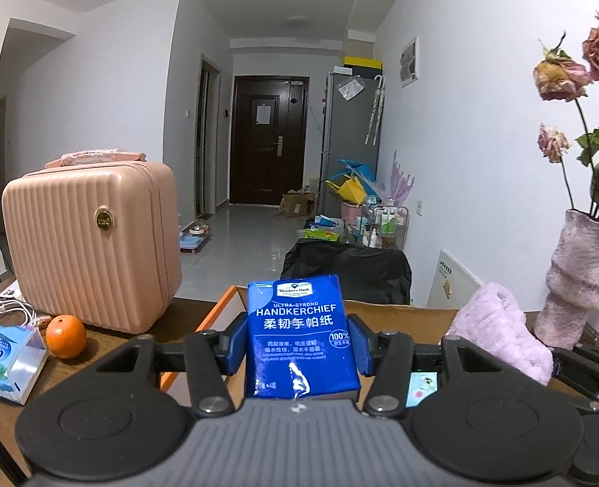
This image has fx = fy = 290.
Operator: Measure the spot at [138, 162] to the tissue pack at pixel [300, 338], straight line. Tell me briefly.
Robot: Looks like 0.34 m.
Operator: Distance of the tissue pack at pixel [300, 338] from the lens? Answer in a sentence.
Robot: It's roughly 0.13 m from the lens.
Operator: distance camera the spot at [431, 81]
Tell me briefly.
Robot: Looks like 1.43 m.
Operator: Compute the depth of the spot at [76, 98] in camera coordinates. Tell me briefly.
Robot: 2.08 m.
